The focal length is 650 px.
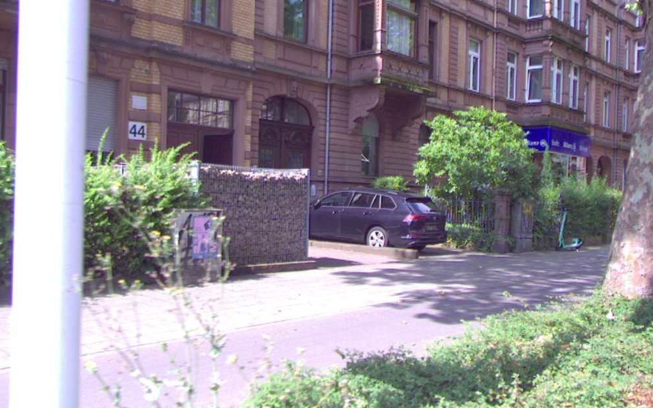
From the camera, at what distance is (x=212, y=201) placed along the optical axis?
33.1ft

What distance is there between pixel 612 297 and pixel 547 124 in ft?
80.2

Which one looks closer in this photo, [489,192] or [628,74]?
[489,192]

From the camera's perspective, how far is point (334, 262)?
12.8m

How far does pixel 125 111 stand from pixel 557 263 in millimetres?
10311

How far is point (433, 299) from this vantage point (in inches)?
343

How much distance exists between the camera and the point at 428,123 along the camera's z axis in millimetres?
20565

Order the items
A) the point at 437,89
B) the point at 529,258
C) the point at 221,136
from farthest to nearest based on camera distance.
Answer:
the point at 437,89 → the point at 221,136 → the point at 529,258

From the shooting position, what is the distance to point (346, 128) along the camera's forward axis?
2079cm

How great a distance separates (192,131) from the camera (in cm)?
1673

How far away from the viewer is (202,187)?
992cm

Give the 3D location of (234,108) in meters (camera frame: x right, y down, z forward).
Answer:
(-2.52, -2.51, 17.72)

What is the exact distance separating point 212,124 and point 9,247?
1157 cm

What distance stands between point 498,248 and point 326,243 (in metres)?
4.37

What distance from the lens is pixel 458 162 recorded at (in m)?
18.8

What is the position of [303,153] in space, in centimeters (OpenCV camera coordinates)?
(-71, -152, 2024)

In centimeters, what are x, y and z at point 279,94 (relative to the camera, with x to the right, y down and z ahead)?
(-137, -309, 1894)

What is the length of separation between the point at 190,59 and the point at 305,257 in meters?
5.98

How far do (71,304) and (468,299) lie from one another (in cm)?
497

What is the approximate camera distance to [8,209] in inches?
294

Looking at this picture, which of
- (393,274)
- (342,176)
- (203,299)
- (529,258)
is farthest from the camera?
(342,176)

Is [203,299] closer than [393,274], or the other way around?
[203,299]

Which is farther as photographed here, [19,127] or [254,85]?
[254,85]
